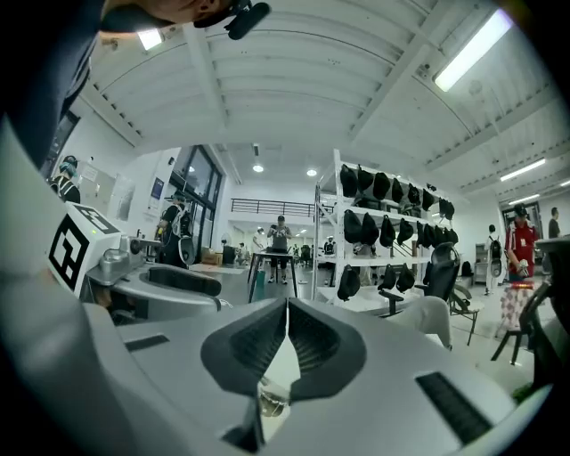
Distance from camera to the spot at pixel (170, 191) minus distance to the spot at pixel (351, 178): what is it? Round it. Say it as you would aloud. -> two hundred thirty-four centimetres
How far back from the lens is the spot at pixel (274, 246)? Round it. Say it as you would aloud. -> three hundred twenty centimetres
The spot at pixel (346, 233) and the spot at pixel (344, 149): which of them is farther from the lens? -> the spot at pixel (344, 149)
Depth-wise, which is further back, the spot at pixel (397, 207) or the spot at pixel (306, 124)? -> the spot at pixel (306, 124)
